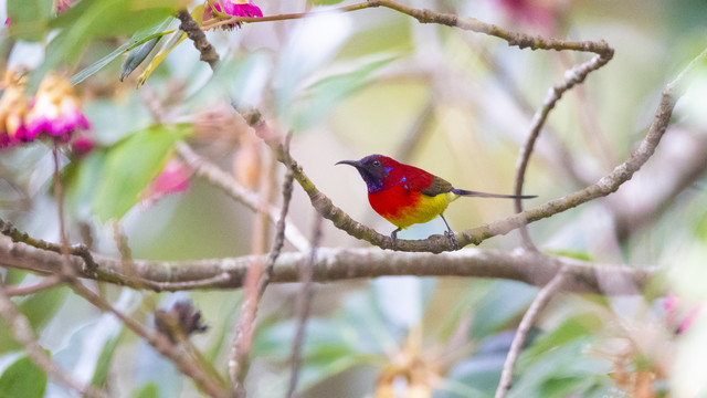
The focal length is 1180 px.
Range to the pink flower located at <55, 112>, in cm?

It's about 92.8 cm away.

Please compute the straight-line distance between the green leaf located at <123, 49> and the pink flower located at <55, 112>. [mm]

That's roughly 137 mm.

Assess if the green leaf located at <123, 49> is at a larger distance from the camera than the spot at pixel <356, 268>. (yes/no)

No.

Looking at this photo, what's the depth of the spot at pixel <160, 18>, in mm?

It's 799 mm away.

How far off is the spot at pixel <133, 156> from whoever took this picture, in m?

Looks like 1.127 m.

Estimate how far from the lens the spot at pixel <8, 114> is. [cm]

The depth is 95.8 cm.

